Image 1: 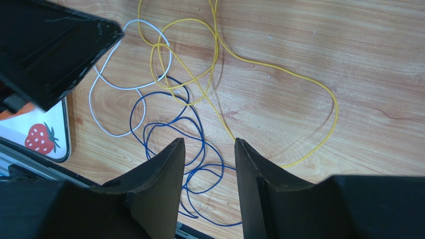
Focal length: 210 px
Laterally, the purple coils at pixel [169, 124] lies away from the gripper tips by 0.055 m left.
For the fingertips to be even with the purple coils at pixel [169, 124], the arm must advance 0.099 m.
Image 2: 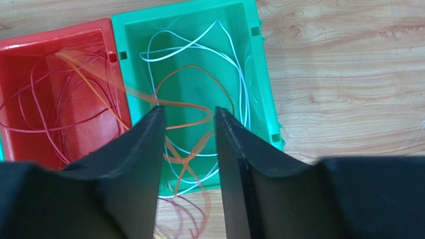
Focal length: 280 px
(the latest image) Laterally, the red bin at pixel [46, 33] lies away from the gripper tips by 0.126 m left.
